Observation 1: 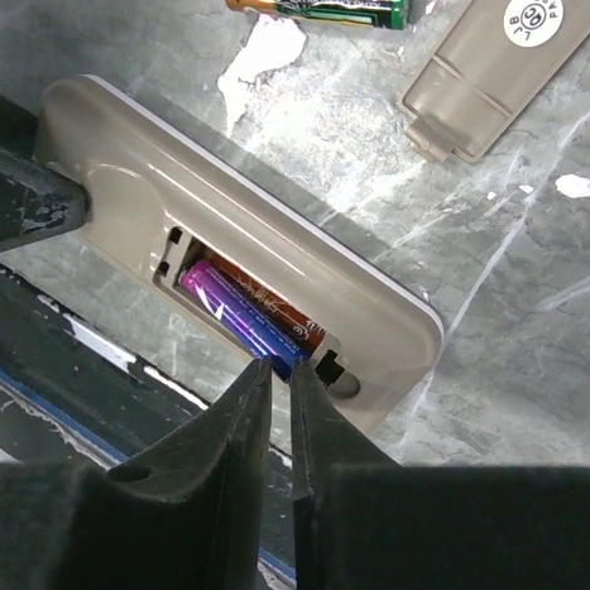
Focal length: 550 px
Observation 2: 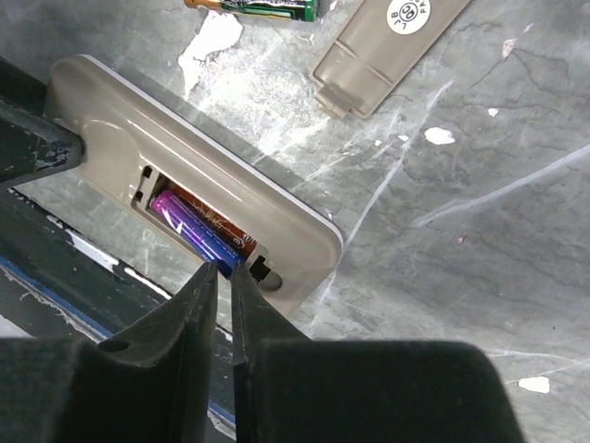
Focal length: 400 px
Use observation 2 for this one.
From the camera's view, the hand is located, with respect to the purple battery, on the right.
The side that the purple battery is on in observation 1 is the left.
